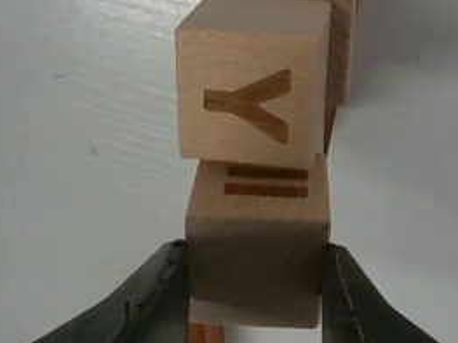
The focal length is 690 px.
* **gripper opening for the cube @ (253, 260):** 2.9 centimetres
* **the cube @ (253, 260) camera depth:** 14.7 centimetres
